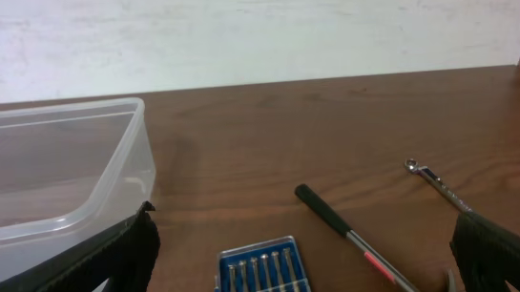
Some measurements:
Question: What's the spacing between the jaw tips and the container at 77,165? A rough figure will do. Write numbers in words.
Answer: fifteen inches

